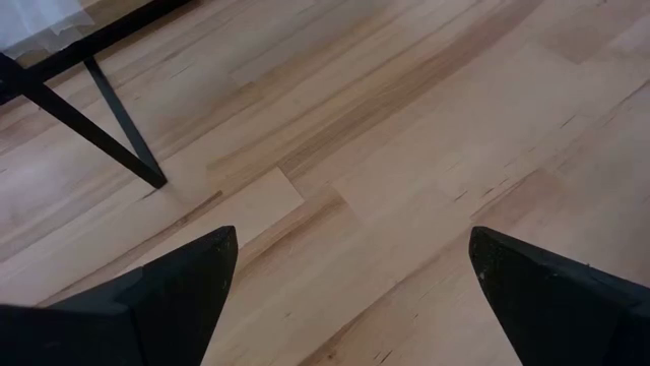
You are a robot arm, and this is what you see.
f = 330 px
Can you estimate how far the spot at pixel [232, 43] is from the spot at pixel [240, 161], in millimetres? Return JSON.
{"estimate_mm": 144}
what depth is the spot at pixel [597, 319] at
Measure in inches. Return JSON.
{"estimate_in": 2.5}
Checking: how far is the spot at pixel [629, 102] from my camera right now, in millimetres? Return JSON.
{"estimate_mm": 279}
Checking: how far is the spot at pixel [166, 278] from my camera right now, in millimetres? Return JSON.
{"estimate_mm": 68}
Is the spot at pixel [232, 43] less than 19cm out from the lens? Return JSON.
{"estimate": false}
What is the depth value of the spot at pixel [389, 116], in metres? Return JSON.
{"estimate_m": 0.295}
